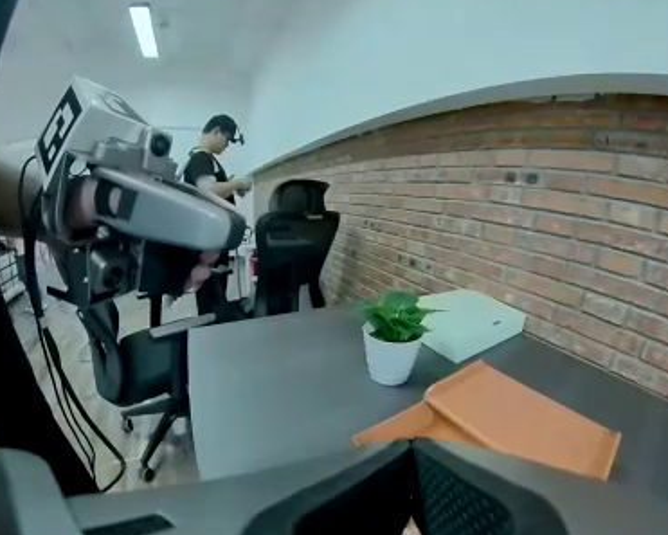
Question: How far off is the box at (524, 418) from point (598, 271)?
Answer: Around 48.4 centimetres

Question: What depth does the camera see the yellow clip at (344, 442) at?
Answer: Not in the image

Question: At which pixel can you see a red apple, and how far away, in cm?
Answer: No red apple in view

